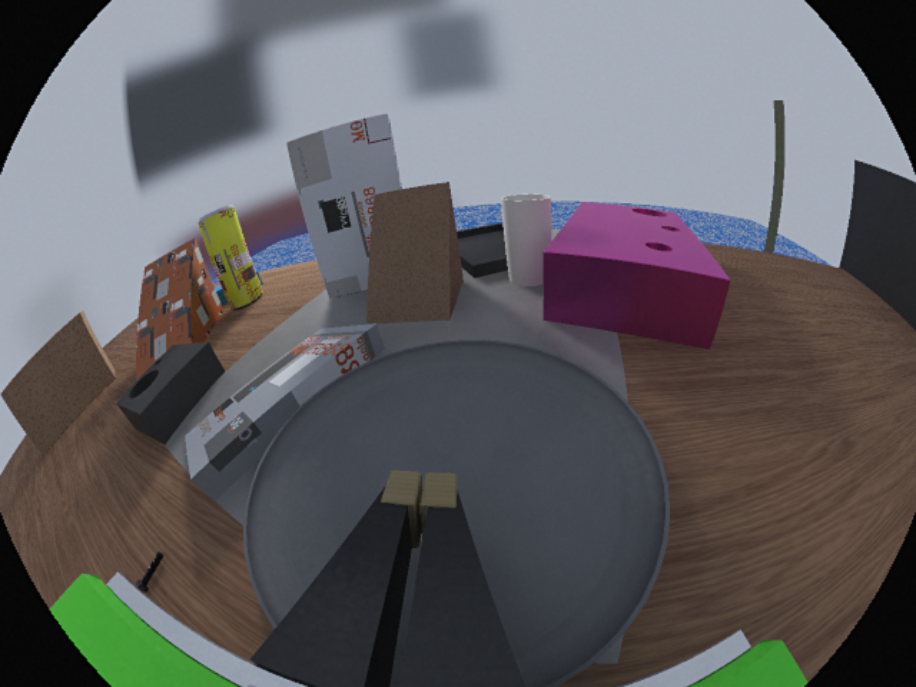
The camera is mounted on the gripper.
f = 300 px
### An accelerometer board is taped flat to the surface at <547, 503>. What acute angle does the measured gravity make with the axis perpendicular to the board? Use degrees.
0°

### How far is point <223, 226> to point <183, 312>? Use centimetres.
11.3 cm

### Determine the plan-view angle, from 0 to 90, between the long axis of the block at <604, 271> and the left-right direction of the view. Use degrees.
62°

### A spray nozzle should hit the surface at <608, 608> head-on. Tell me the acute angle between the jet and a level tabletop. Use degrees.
62°

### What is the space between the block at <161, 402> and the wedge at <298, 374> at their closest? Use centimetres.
1.8 cm

